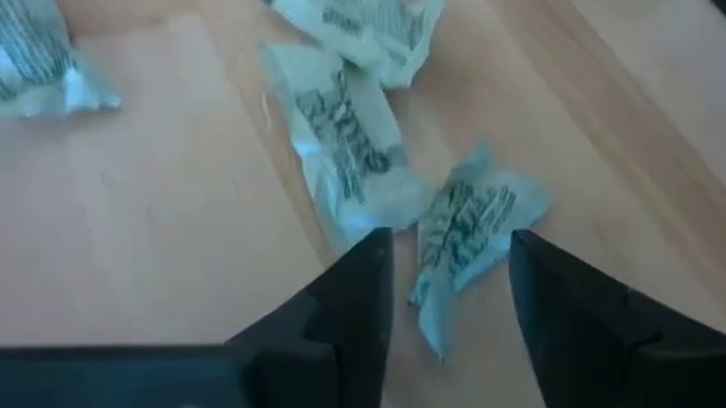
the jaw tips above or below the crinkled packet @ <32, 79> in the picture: Below.
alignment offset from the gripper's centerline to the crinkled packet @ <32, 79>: 10 centimeters to the left; 4 centimeters up.
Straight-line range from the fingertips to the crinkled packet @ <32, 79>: 11 centimeters.
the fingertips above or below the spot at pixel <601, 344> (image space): Above.
